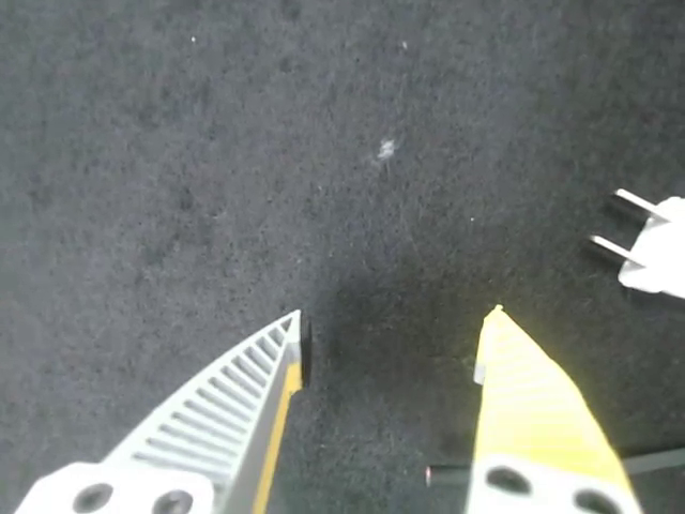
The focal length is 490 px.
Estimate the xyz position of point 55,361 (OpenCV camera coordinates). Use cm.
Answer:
(-8.2, 3.3, 14.4)

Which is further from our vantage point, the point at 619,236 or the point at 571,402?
the point at 619,236

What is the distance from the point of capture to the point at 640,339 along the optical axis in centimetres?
13.0

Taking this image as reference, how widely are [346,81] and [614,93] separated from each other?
0.226 ft

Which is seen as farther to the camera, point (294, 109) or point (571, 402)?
point (294, 109)

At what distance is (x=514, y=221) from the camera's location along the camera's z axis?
0.426ft

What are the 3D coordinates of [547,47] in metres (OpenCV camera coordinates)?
(0.055, -0.052, 0.125)

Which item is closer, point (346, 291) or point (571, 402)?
point (571, 402)

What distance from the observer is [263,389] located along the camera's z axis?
99mm

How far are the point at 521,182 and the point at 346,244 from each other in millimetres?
49

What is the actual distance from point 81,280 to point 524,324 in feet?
0.41

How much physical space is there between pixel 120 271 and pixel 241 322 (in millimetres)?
38

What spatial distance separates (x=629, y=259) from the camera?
126 mm

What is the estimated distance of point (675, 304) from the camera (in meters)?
0.13

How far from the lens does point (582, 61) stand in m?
0.12

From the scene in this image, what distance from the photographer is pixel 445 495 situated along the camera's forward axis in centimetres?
13.8

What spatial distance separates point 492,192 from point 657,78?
0.05 m

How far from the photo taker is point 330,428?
0.457ft

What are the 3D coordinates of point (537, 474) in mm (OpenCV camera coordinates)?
(30, 32, 71)

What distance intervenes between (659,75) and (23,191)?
0.17 meters

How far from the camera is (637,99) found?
0.12 m
